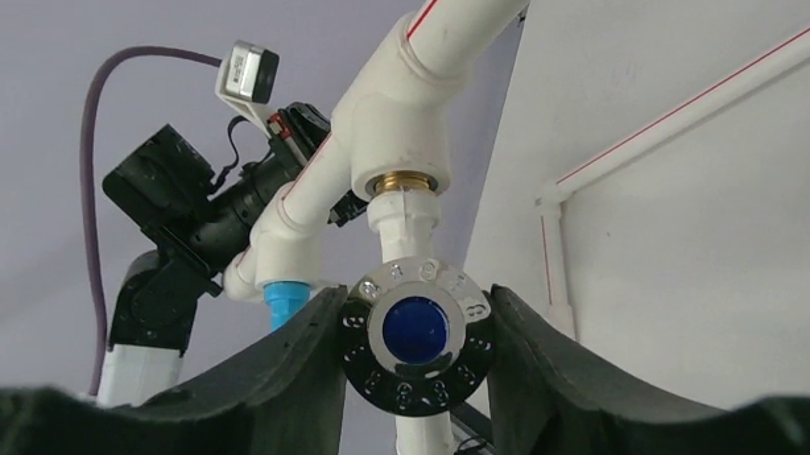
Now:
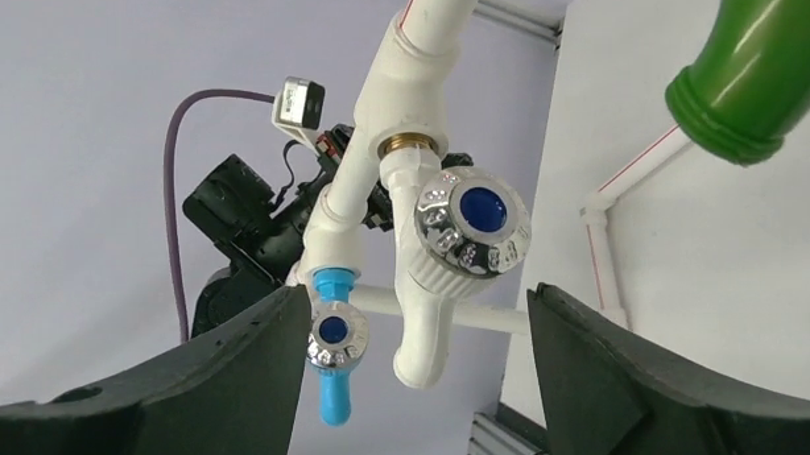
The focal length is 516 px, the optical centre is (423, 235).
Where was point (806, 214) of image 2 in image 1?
[764, 239]
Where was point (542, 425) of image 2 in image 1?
[479, 410]
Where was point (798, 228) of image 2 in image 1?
[755, 252]
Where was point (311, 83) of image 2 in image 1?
[265, 52]
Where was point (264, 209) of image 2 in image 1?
[202, 190]
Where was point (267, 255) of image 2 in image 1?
[203, 243]
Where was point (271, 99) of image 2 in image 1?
[214, 62]
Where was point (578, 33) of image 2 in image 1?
[546, 10]
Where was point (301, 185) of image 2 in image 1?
[246, 166]
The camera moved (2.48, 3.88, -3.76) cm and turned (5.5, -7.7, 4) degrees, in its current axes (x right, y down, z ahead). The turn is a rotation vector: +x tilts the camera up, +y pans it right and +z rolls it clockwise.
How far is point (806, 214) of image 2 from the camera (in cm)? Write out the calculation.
Same point in image 1: (764, 239)
Lens distortion: small
Corrected for the turn = (764, 239) rotated by (-5.5, 7.7, -4) degrees = (877, 263)
Disparity in x = 877 − 806 = 71 px
Pixels from centre = 877 − 423 = 454 px
Depth = (focal length × move right − pixels from centre × move ahead) / disparity = (516 × 2.48 − 454 × (-3.76)) / 71 = (1279.68 − (-1707.04)) / 71 = 2986.72 / 71 = 42.1 cm
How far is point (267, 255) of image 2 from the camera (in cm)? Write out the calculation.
Same point in image 1: (203, 243)
Lens distortion: small
Corrected for the turn = (203, 243) rotated by (-5.5, 7.7, -4) degrees = (282, 304)
Disparity in y = 304 − 255 = 49 px
Pixels from centre = 304 − 235 = 69 px
Depth = (focal length × move down − pixels from centre × move ahead) / disparity = (516 × 3.88 − 69 × (-3.76)) / 49 = (2002.08 − (-259.44)) / 49 = 2261.52 / 49 = 46.2 cm
